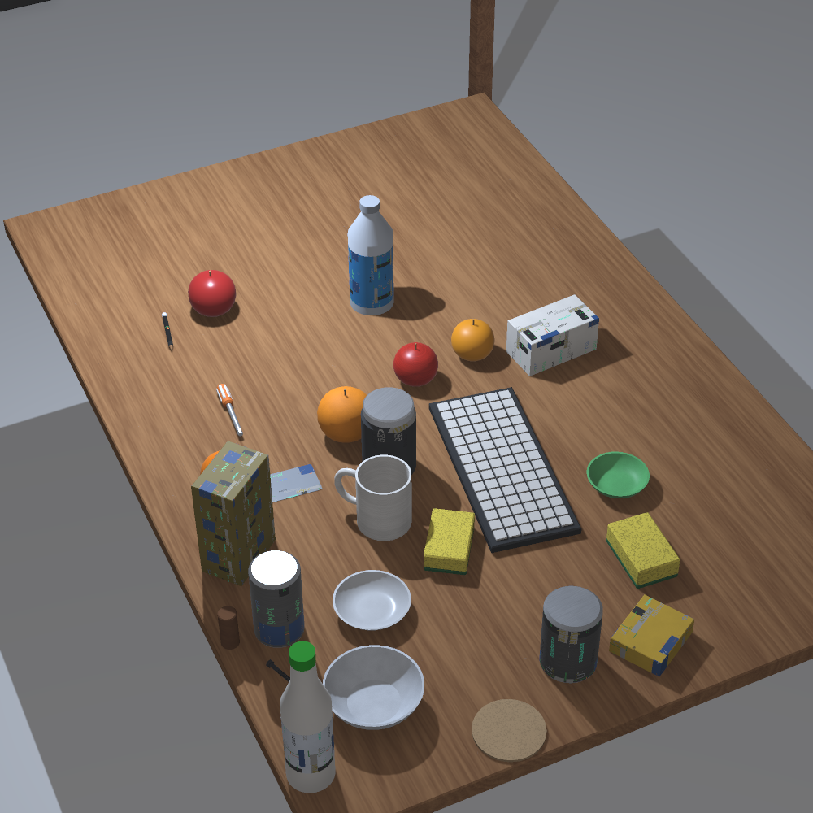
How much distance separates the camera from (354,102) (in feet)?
14.697

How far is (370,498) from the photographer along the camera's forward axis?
2.333m

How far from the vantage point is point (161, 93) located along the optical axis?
4.514 metres

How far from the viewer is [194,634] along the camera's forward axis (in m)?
3.190

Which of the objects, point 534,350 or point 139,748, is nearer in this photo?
point 534,350

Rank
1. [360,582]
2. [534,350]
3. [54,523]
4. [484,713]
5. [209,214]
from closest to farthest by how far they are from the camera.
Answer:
[484,713] < [360,582] < [534,350] < [209,214] < [54,523]

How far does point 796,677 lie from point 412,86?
81.10 inches

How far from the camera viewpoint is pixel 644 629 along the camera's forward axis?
2231 mm

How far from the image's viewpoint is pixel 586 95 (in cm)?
450.0

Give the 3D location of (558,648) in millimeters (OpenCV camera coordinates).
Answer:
(189, 301, 2159)

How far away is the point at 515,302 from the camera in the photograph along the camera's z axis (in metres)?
2.757

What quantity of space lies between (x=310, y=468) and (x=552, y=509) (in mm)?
353

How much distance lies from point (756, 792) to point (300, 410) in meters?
1.053

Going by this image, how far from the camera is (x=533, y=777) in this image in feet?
9.703

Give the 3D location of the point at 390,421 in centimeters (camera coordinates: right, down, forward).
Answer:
(-2.2, 2.1, 237.9)

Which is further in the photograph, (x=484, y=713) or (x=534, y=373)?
(x=534, y=373)

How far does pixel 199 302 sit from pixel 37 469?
0.961m
